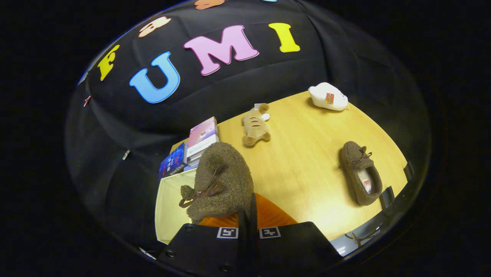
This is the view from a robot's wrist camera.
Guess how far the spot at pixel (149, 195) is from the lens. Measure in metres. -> About 0.668 m from the camera.
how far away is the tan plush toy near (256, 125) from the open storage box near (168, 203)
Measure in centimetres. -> The distance is about 47.3 cm.
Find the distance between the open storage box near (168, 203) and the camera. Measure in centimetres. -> I'd estimate 29.7 cm.
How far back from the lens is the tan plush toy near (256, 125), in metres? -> Close to 0.513 m.
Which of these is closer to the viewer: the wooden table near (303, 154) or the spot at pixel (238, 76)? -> It's the wooden table near (303, 154).
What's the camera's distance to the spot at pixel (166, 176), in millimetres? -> Its depth is about 545 mm.
